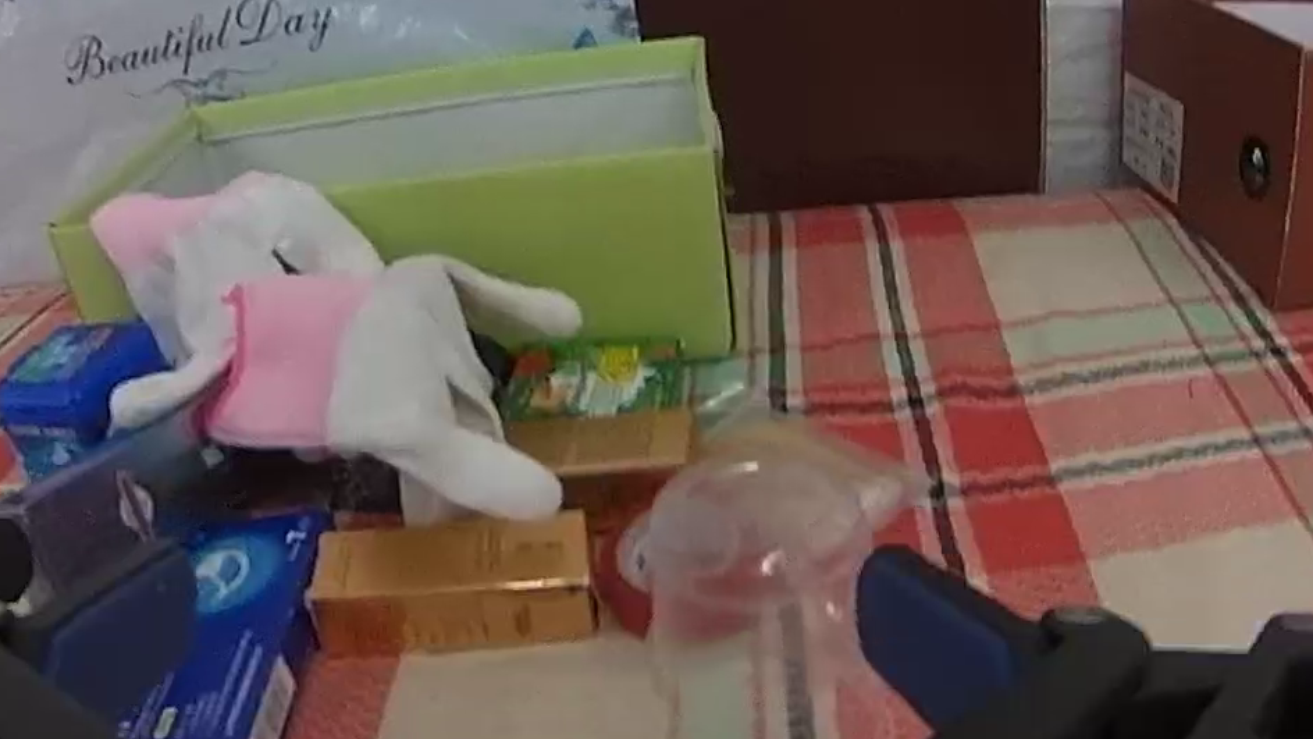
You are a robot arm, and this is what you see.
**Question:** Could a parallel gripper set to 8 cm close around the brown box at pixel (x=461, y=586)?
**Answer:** Yes

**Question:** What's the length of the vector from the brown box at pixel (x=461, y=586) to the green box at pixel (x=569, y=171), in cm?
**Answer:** 15.4 cm

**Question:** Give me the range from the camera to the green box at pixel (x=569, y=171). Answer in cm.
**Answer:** 36.2 cm

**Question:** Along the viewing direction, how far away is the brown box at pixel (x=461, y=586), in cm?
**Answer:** 27.7 cm

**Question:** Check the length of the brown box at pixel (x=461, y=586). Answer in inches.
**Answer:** 3.1 in

